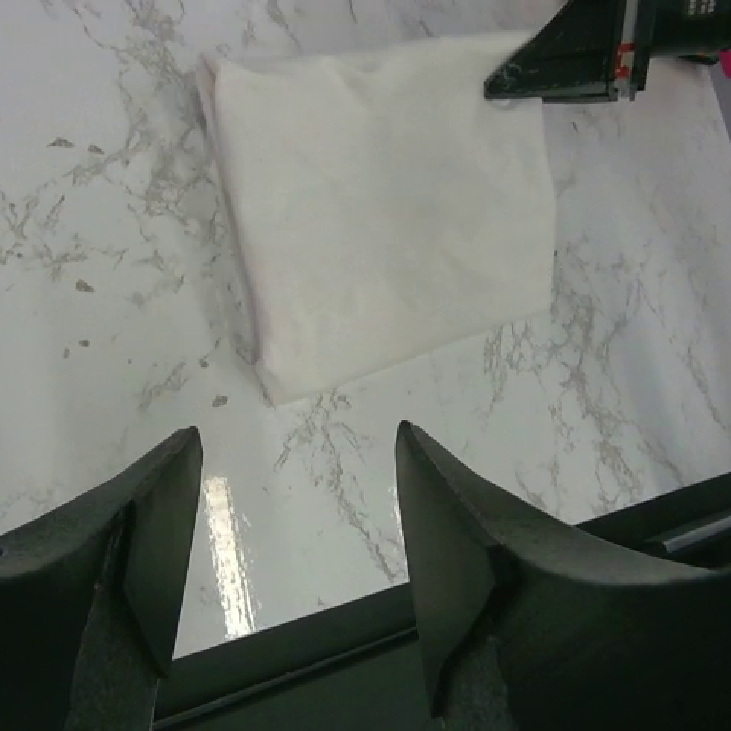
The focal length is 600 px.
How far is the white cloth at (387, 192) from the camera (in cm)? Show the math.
Actual size ≈ 20.3 cm
Edges: (362, 54), (417, 354)
Size in pixels = √((417 - 362)² + (354 - 54)²) = 305 px
Depth = focal length × actual size / size in pixels = 600 × 20.3 / 305 = 39.9 cm
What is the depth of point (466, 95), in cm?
40.8
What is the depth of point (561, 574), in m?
0.060
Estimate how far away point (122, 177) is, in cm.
37.1
